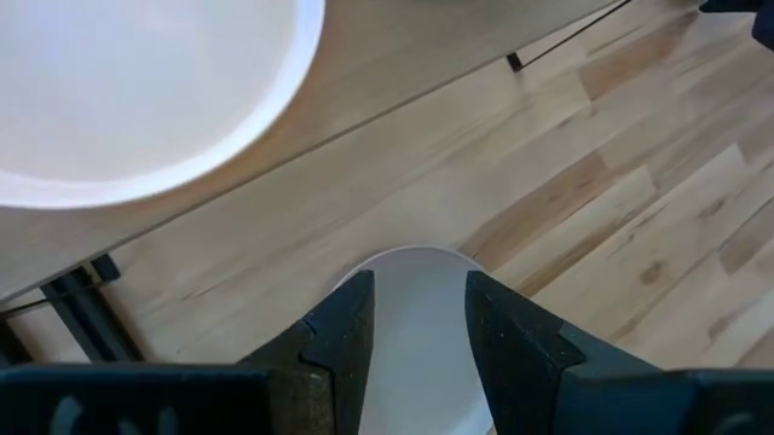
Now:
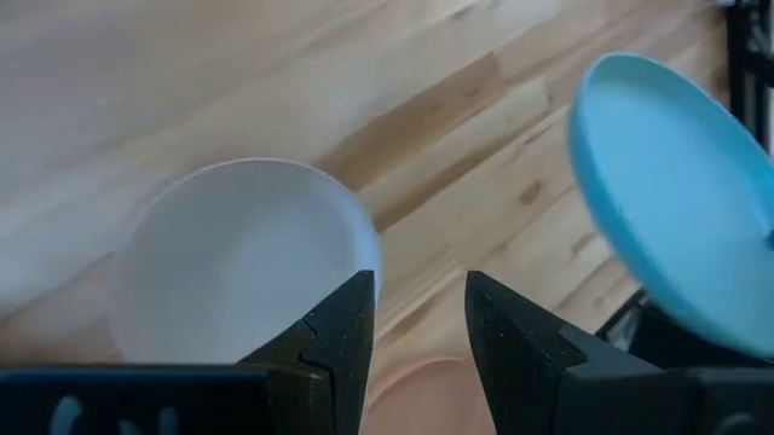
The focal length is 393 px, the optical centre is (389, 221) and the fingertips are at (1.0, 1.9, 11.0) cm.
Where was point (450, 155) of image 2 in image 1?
[570, 238]
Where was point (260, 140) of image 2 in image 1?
[413, 232]
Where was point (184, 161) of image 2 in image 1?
[357, 251]
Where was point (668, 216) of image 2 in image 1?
out of view
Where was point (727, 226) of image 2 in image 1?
out of view
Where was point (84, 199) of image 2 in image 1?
[285, 283]
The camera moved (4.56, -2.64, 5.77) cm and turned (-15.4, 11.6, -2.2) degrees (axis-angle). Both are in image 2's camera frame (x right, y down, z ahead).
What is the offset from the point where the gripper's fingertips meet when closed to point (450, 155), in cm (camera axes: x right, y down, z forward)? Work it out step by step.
Match in image 1: (570, 238)
Lens distortion: small
With the camera's turn undone = (570, 238) rotated by (15.4, -11.6, 2.2) degrees = (484, 138)
Disparity in x = 484 - 450 = 34 px
Pixels from centre = 484 - 389 = 95 px
Depth = (focal length × move right - pixels from centre × move ahead) / disparity = (393 × 4.56 - 95 × 5.77) / 34 = (1792.08 - 548.15) / 34 = 1243.93 / 34 = 36.6 cm
Right of the camera = (x - centre x) × depth / focal length = (450 - 389) × 36.6 / 393 = 5.7 cm
Down from the camera = (y - centre y) × depth / focal length = (155 - 221) × 36.6 / 393 = -6.1 cm
From the fingertips = (right, down, depth) - fingertips = (5.7, -6.1, 36.6) - (1.0, 1.9, 11.0) = (4.7, -8.0, 25.6) cm
Would closing now pinch that exact spot? no
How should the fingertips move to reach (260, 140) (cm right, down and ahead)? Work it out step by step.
Match in image 1: (413, 232)
Lens distortion: small
With the camera's turn undone = (413, 232) rotated by (15.4, -11.6, 2.2) degrees = (334, 123)
Disparity in x = 334 - 260 = 74 px
Pixels from centre = 334 - 389 = -55 px
Depth = (focal length × move right - pixels from centre × move ahead) / disparity = (393 × 4.56 - (-55) × 5.77) / 74 = (1792.08 - (-317.35)) / 74 = 2109.43 / 74 = 28.5 cm
Right of the camera = (x - centre x) × depth / focal length = (260 - 389) × 28.5 / 393 = -9.4 cm
Down from the camera = (y - centre y) × depth / focal length = (140 - 221) × 28.5 / 393 = -5.9 cm
From the fingertips = (right, down, depth) - fingertips = (-9.4, -5.9, 28.5) - (1.0, 1.9, 11.0) = (-10.4, -7.8, 17.5) cm
Would closing now pinch that exact spot? no
